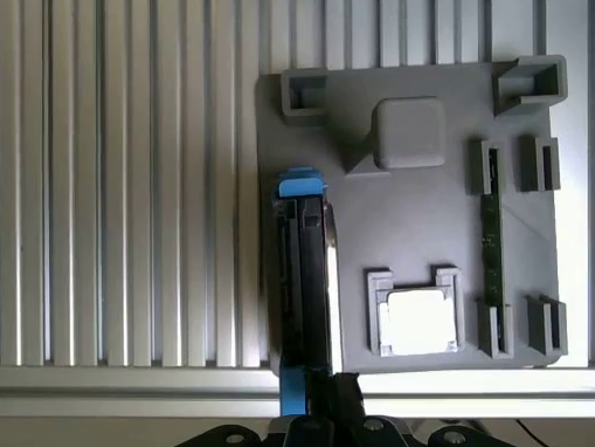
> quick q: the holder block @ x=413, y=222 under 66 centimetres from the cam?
yep
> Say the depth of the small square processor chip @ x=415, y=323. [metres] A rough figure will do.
0.31 metres
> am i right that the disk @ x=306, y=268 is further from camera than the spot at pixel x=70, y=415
nope
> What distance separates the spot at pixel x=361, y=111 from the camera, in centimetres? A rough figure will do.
32 centimetres
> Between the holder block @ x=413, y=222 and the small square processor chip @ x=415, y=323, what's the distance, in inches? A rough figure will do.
3 inches
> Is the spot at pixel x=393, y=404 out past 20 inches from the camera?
nope
